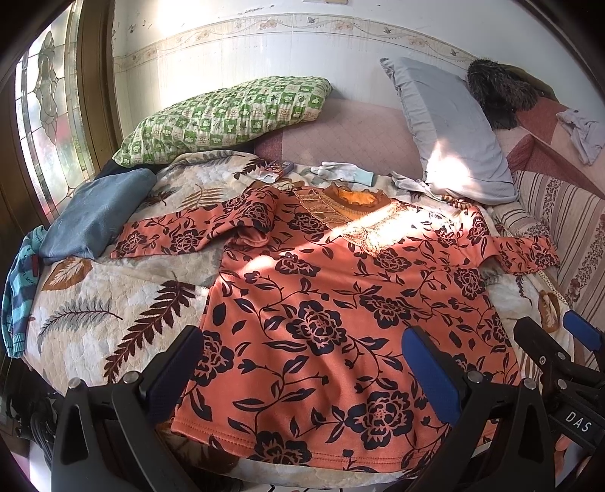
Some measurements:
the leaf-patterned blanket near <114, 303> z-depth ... 27.2 centimetres.
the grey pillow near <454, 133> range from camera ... 48.9 centimetres.
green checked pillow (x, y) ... <227, 114>
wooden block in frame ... False.
